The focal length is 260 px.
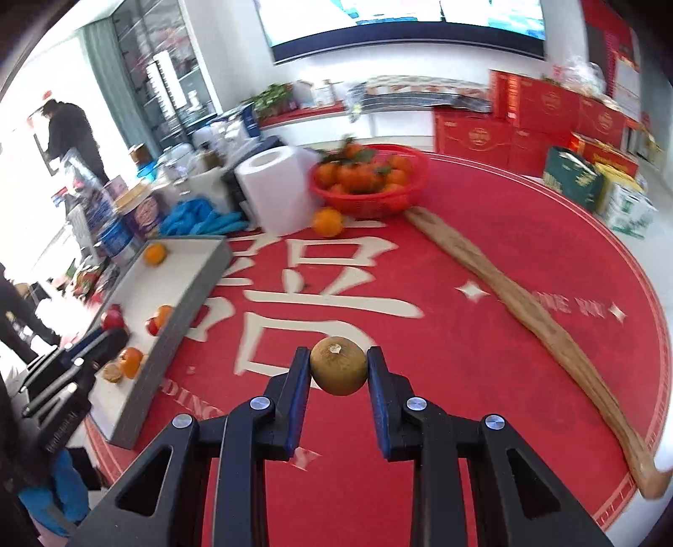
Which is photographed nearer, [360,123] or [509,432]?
[509,432]

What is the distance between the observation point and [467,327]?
0.661ft

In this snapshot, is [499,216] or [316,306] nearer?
[316,306]

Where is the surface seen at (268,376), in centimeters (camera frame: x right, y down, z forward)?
(-6.0, 7.7, 21.0)

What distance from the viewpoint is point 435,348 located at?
0.197 metres

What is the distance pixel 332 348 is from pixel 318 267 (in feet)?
0.595

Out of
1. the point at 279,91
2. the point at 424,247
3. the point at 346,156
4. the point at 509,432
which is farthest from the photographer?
the point at 279,91

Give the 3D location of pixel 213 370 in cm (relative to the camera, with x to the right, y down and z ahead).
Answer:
(-12.2, 8.0, 22.3)

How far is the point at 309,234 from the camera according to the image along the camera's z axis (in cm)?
32.4

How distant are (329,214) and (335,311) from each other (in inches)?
4.62

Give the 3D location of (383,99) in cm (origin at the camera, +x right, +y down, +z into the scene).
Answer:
(25.5, -107.7, 118.8)

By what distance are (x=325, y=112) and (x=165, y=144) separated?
67.15 inches

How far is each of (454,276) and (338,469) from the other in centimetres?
20.1

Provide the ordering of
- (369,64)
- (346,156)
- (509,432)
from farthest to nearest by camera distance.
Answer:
(369,64)
(346,156)
(509,432)

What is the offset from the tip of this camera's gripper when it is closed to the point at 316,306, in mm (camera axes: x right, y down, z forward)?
(-22, -18, 119)

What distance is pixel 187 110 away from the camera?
5.080 feet

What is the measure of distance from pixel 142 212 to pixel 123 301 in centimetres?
15.4

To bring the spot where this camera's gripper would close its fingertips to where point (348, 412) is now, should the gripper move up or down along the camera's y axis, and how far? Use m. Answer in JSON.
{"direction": "down", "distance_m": 0.057}

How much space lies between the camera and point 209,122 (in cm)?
143.7

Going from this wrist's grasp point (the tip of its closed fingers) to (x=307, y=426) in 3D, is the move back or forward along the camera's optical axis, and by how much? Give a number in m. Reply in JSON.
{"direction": "forward", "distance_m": 0.048}

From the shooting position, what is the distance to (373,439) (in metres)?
0.162

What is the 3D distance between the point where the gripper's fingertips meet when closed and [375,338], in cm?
9.1

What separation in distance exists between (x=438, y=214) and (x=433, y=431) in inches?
11.45

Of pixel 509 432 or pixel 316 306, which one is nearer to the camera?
pixel 509 432

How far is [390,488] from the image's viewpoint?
0.445 feet

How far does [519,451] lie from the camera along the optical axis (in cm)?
4.8

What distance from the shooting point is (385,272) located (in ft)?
0.850
